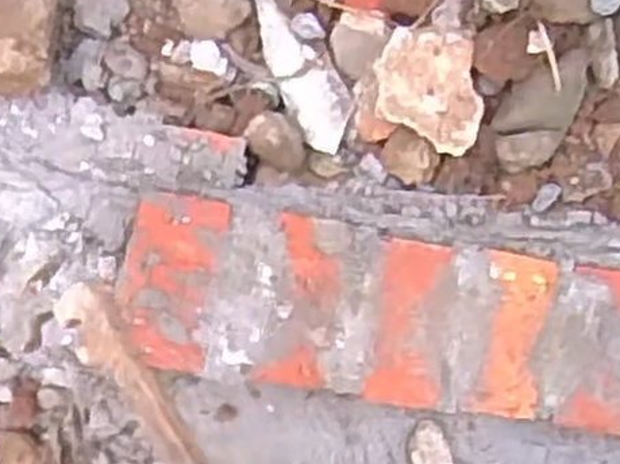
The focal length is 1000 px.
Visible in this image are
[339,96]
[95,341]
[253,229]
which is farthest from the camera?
[339,96]

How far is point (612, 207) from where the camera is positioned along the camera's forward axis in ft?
3.306

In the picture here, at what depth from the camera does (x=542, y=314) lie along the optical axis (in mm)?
942

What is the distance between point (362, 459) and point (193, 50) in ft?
1.449

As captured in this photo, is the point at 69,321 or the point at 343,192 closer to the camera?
the point at 69,321

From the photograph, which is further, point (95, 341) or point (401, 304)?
point (401, 304)

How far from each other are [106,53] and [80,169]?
0.380 ft

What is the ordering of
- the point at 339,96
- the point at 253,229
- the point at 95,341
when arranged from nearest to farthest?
the point at 95,341
the point at 253,229
the point at 339,96

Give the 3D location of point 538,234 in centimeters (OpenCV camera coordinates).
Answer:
(22.5, 0.2, 98.2)

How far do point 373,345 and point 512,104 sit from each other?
0.271 m

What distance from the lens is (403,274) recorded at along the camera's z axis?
93.2cm

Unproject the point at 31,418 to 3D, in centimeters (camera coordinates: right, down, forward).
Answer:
(-25.7, 17.3, 93.1)

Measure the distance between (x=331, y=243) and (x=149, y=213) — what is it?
0.167 metres

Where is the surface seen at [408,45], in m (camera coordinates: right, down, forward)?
(0.093, -0.177, 0.938)

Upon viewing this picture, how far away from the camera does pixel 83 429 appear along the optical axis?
3.153 ft

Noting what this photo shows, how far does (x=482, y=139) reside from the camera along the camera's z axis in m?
0.978

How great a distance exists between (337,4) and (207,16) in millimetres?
129

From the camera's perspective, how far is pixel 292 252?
921 millimetres

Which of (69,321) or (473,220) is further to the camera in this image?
(473,220)

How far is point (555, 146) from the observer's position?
96.2 centimetres

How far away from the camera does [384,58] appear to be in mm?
937

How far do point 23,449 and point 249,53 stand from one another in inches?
17.32

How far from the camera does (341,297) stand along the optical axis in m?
0.916
